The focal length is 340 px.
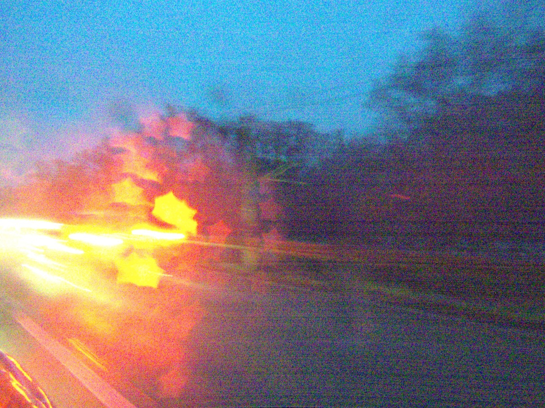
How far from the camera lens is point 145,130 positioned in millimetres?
53629

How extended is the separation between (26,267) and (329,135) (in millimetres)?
49066

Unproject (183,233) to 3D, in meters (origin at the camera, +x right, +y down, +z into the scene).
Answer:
(-1.48, 0.48, 5.76)

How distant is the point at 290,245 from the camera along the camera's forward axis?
7.30 meters

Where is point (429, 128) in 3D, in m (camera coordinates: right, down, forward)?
(17.56, -8.17, 37.23)

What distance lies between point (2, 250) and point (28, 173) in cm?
8078

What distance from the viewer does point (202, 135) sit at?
49.6 metres

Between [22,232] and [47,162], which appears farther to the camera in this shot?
[47,162]

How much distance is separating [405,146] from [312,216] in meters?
11.9

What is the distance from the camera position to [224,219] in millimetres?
44461

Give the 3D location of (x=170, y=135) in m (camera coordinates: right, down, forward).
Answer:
(-14.20, -9.36, 47.98)

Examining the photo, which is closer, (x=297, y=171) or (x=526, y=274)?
(x=526, y=274)

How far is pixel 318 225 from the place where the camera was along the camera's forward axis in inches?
1429

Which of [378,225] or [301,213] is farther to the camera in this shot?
[301,213]

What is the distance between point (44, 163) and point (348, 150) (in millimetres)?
72145

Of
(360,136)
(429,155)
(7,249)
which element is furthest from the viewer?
(360,136)

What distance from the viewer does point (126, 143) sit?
52.8m

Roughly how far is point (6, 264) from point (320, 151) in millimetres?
44314

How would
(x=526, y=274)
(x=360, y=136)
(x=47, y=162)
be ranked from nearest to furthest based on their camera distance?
(x=526, y=274) → (x=360, y=136) → (x=47, y=162)

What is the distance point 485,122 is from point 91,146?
6822 cm

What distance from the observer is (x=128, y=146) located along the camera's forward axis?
58.6 m

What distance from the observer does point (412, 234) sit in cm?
2910

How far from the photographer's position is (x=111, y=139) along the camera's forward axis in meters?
62.2
